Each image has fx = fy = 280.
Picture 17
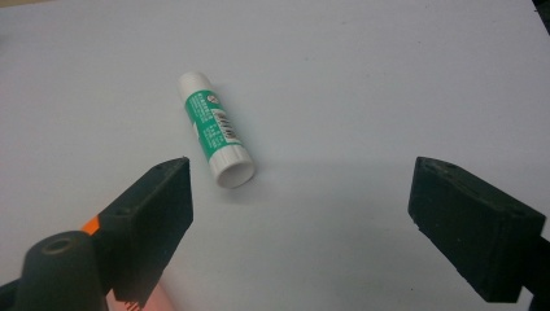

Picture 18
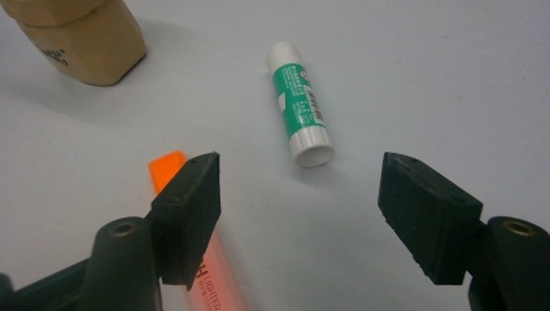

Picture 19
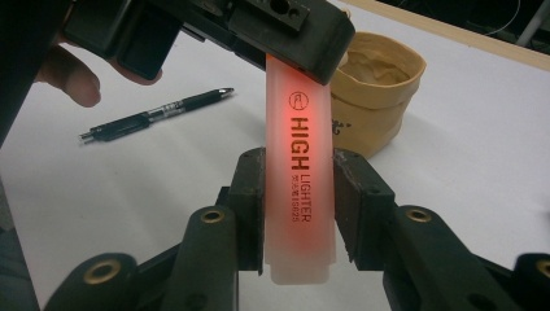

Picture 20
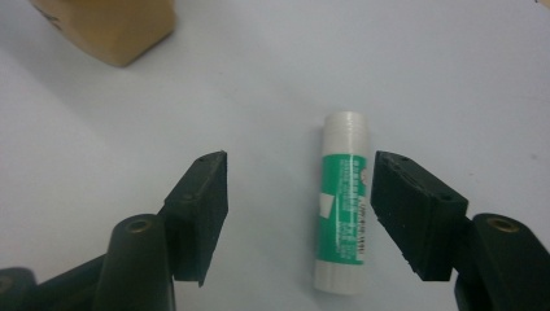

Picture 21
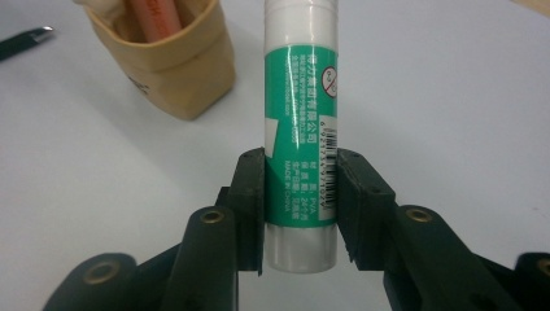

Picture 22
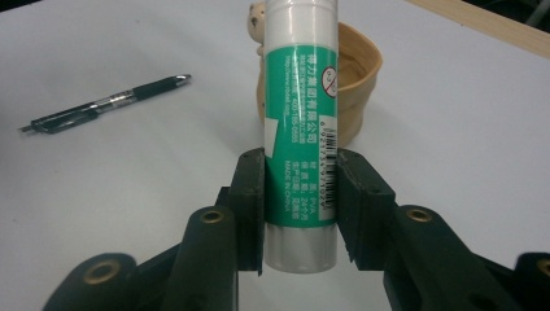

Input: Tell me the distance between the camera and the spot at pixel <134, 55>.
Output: 30.2 cm
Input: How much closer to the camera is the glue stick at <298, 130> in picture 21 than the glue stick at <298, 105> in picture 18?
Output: 9.9 cm
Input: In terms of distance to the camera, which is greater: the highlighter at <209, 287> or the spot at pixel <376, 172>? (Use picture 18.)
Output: the spot at pixel <376, 172>
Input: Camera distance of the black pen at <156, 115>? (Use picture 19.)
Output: 26.6 cm
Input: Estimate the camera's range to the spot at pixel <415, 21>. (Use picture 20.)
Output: 20.8 cm
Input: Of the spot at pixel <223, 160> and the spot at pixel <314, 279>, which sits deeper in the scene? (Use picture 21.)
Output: the spot at pixel <223, 160>
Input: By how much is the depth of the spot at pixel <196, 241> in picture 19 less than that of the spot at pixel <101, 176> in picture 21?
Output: 13.0 cm
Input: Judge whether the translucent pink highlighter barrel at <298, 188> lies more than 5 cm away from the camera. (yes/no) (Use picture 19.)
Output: yes
